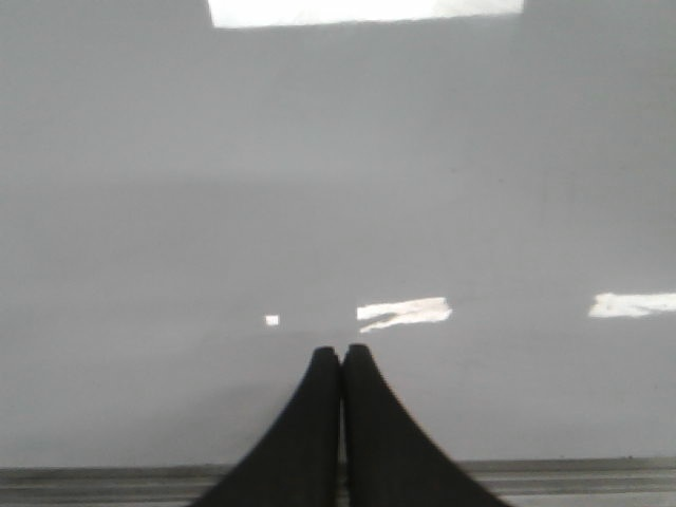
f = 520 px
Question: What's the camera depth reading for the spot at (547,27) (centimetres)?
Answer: 16.2 centimeters

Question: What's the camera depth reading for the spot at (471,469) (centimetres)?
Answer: 16.7 centimeters

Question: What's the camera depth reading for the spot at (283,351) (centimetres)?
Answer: 16.8 centimeters

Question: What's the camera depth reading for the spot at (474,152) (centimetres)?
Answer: 16.7 centimeters

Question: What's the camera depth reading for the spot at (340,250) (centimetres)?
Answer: 16.9 centimeters

